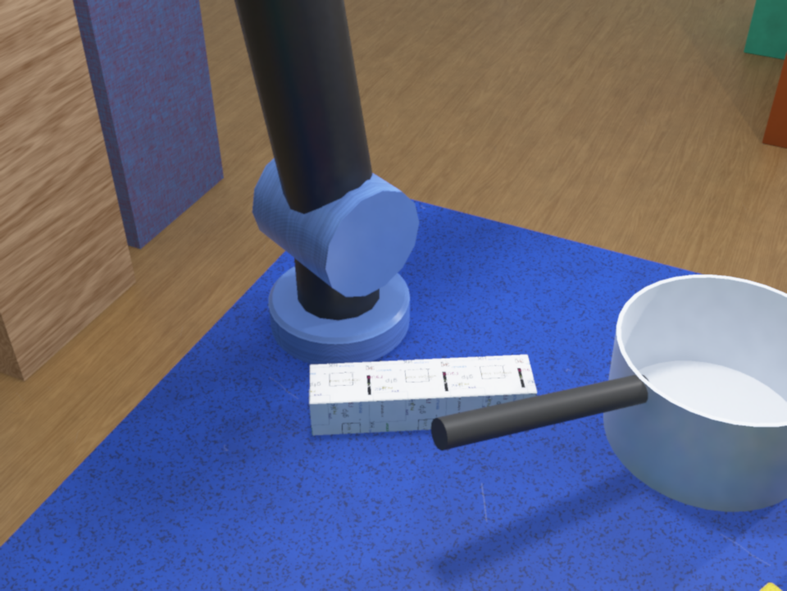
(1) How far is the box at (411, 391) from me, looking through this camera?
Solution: 74.9 cm
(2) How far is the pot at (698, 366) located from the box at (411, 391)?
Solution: 26.2 cm
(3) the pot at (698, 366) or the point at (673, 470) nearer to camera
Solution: the point at (673, 470)
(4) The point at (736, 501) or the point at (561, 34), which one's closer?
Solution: the point at (736, 501)
